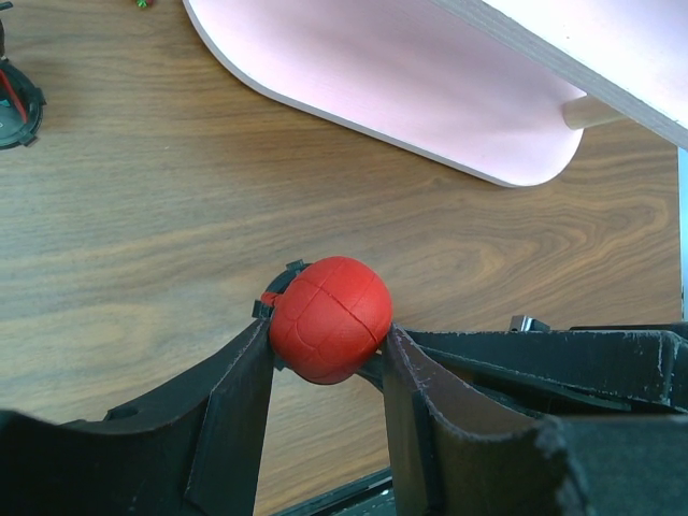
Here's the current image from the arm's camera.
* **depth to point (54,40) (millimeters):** 259
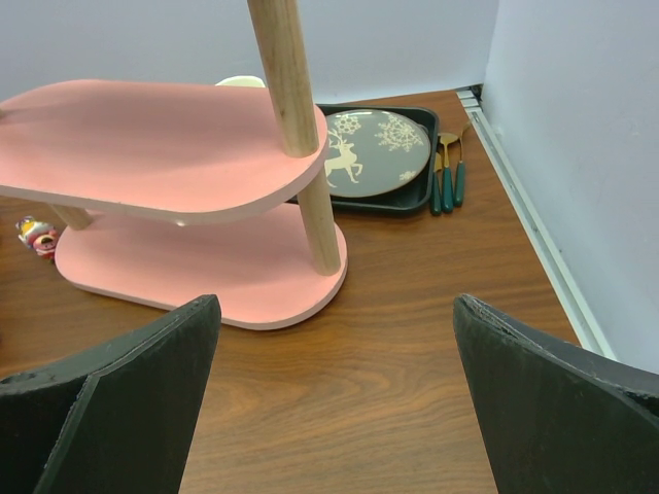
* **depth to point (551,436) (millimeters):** 81
